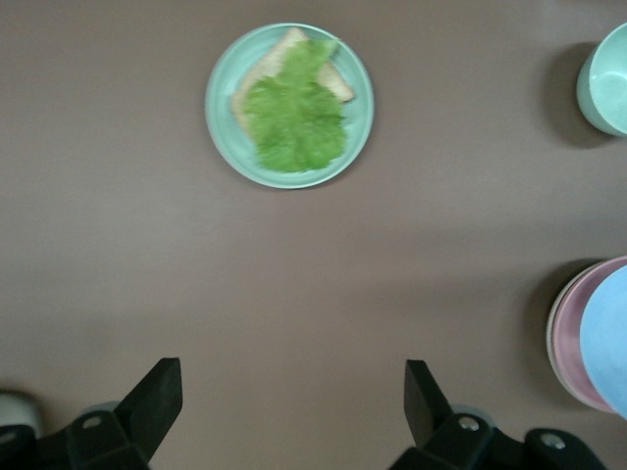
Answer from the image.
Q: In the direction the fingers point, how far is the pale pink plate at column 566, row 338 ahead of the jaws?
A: 11.0 inches
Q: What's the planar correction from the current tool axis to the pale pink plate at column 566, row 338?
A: 12.1 inches to the right, then 3.2 inches down
